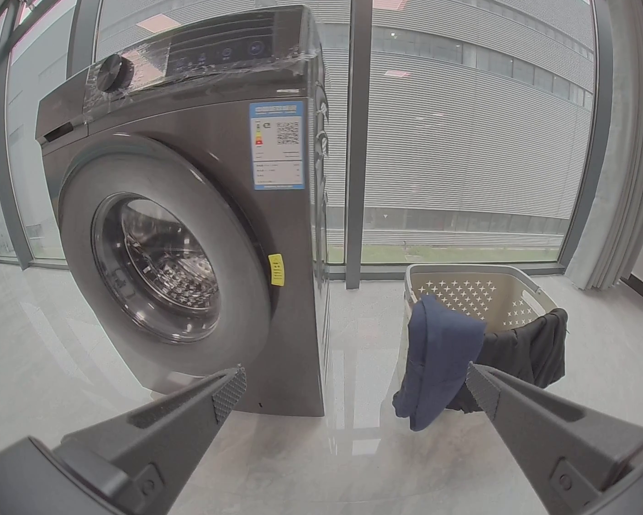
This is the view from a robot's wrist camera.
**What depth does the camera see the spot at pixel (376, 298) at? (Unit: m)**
1.06 meters.

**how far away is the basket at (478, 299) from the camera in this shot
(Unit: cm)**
64 centimeters.

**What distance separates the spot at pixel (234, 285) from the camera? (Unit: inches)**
14 inches.

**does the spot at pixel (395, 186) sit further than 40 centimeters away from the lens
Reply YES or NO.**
YES.

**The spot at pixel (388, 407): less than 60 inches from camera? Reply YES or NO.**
YES.

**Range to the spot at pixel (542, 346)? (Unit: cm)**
37 centimeters.

